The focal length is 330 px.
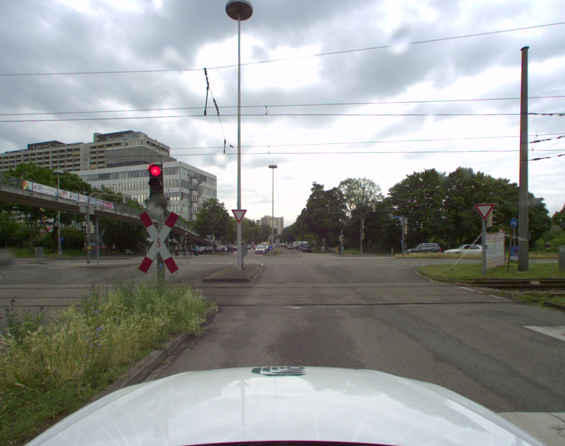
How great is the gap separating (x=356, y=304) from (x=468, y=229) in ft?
169

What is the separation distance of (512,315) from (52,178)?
62.7 meters

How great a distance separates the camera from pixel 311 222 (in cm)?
6714

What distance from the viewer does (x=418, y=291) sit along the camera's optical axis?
10.3 meters

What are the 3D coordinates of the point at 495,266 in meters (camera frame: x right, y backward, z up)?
(11.51, -17.79, -2.36)

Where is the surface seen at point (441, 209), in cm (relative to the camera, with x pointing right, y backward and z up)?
(2576, -5361, 210)

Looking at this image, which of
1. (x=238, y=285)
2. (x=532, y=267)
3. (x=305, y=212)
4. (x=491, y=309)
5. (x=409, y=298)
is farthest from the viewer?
(x=305, y=212)

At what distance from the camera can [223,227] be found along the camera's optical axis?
51.6m

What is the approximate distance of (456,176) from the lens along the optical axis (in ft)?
182

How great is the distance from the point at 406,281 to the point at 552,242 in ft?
287

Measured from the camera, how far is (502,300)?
28.4ft

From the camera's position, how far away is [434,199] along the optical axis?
51.9 m

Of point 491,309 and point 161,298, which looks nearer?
point 161,298

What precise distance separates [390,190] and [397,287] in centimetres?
4997

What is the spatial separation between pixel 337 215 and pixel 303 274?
50266mm

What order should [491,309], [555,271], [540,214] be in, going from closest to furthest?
[491,309] → [555,271] → [540,214]

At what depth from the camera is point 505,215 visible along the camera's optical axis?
50.9 m

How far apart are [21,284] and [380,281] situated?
14653 mm

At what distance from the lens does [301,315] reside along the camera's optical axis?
6946mm

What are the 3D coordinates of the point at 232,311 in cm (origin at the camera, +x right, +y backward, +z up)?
(-115, -731, -199)

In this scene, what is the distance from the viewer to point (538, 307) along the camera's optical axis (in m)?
7.66

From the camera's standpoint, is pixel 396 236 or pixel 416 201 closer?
pixel 416 201

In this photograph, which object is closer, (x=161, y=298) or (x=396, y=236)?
(x=161, y=298)
